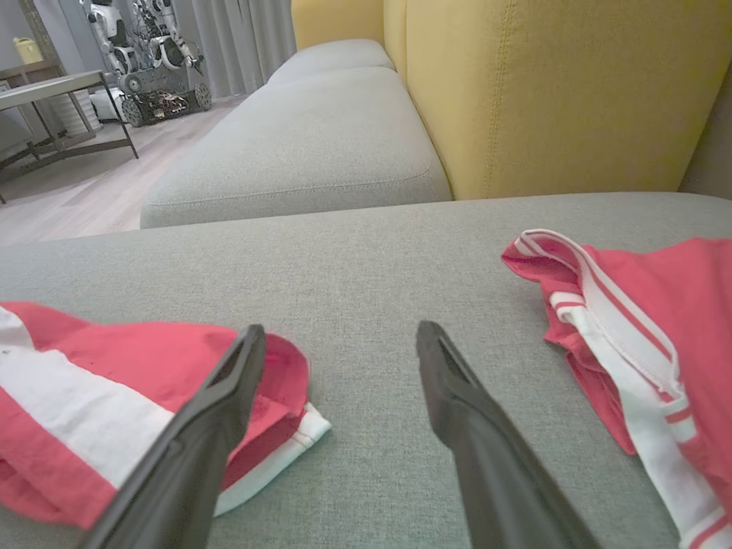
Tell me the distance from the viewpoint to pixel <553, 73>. approximately 48.7 cm
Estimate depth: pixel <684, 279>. approximately 24.1 cm
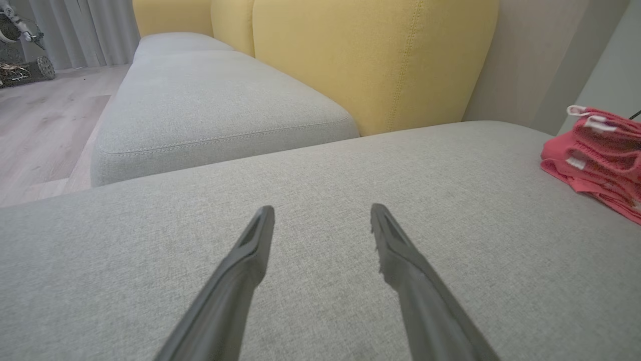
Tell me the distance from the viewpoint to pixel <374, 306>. approximately 15.2 cm
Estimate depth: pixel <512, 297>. approximately 16.2 cm
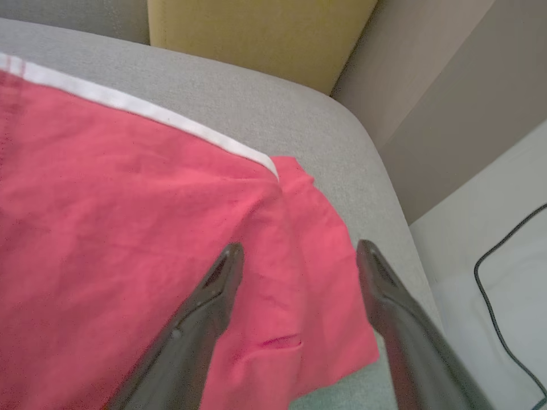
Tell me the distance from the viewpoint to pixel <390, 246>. approximately 25.8 cm
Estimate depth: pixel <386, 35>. approximately 40.2 cm
